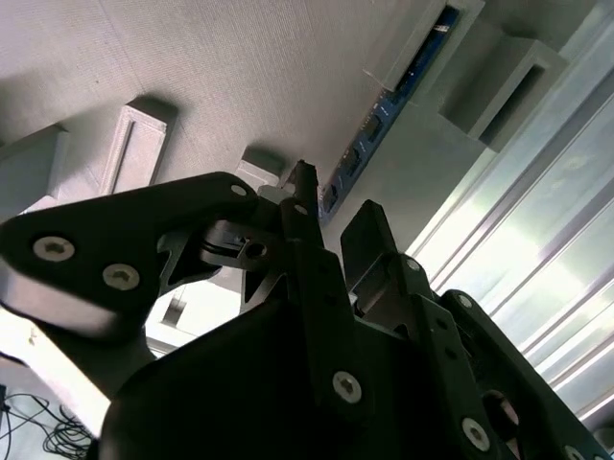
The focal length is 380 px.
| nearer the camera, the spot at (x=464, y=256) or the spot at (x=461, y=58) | The spot at (x=461, y=58) |
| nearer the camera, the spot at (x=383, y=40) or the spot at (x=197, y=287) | The spot at (x=383, y=40) |
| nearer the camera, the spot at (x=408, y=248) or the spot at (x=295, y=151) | The spot at (x=295, y=151) |
